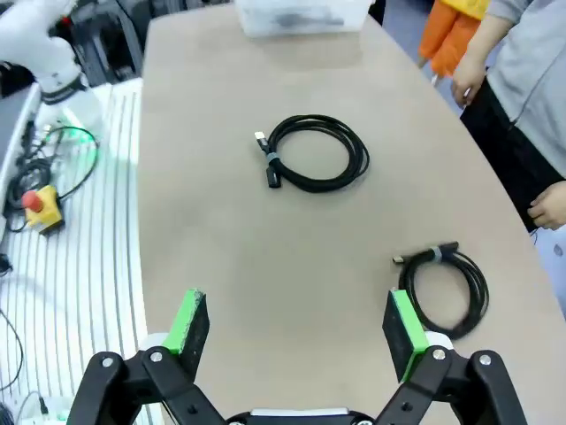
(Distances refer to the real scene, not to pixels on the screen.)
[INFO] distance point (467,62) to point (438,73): 113 centimeters
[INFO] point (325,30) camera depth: 67 centimeters
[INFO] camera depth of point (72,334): 48 centimeters
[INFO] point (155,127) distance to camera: 52 centimeters
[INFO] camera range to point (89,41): 155 centimeters
